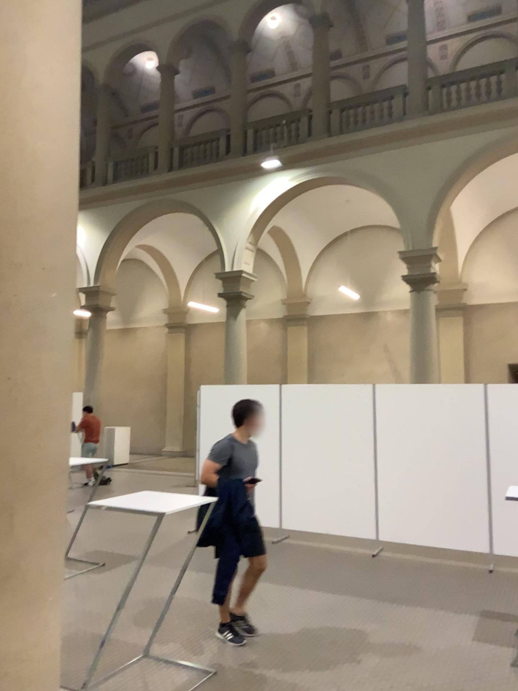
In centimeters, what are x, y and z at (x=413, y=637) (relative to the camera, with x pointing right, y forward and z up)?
(111, 411, -215)

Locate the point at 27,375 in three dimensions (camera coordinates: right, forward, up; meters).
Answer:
(-0.98, 2.44, -0.16)

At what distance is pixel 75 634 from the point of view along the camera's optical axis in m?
4.12

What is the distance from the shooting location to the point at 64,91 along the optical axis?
265 centimetres

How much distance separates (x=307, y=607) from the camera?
15.1 feet

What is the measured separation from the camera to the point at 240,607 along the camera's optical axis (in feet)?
13.6

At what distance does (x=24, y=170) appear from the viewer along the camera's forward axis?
2516 millimetres

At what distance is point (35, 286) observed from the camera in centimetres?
249

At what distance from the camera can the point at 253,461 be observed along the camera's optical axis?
13.9ft

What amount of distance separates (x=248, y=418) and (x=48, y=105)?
2.47 meters

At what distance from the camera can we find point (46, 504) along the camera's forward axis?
2.45 meters

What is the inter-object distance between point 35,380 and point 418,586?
13.0ft

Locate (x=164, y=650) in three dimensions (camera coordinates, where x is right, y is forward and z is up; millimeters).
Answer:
(-632, 3877, -2116)

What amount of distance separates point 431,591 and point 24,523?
3.75 meters

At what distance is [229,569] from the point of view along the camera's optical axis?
4016mm
